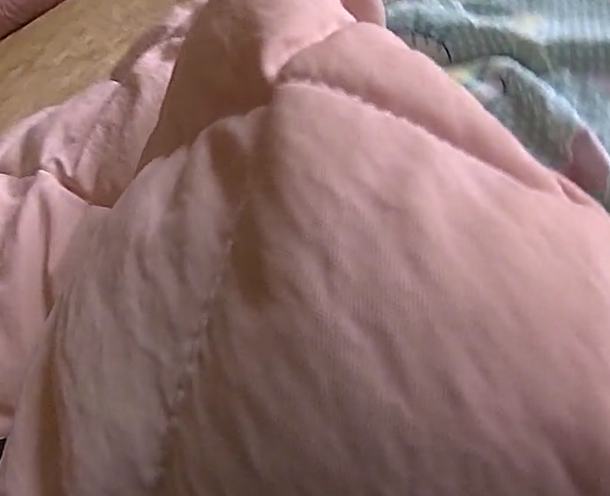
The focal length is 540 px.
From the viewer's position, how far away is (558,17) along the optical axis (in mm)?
272

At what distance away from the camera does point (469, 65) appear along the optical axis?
0.263 m

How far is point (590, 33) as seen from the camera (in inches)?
9.86

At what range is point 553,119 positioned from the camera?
0.216 m

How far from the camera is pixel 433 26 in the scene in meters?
0.286

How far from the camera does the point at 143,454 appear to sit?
0.206ft

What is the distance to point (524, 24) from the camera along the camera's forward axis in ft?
0.883

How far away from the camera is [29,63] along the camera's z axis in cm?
64.8
